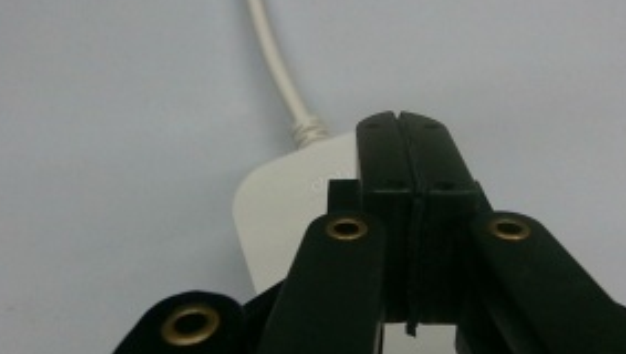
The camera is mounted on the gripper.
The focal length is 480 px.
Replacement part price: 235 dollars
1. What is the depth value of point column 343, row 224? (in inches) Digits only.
3.1
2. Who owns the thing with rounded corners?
Can't tell from the photo.
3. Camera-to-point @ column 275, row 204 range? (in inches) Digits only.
6.1
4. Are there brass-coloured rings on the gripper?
Yes, there are brass-coloured rings on its dark arms.
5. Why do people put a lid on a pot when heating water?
A lid keeps heat and steam in, so the water boils sooner.
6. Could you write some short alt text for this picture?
Dark gripper jaws in front of a white, rounded object with a cord on a pale surface.
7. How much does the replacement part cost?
The replacement part costs 235 dollars.
